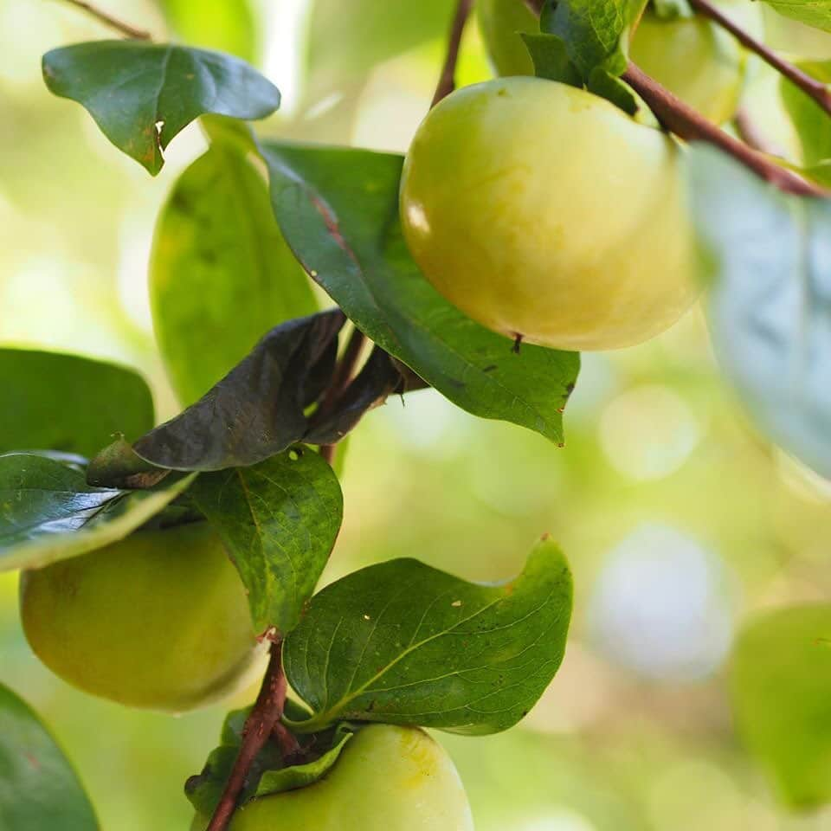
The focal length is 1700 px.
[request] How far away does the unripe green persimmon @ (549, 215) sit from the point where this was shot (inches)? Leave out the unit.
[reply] 13.0
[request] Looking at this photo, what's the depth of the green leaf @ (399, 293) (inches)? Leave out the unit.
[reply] 15.9
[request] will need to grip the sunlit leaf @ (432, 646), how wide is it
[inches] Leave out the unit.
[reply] 1.5
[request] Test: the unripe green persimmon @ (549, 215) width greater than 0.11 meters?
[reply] No.
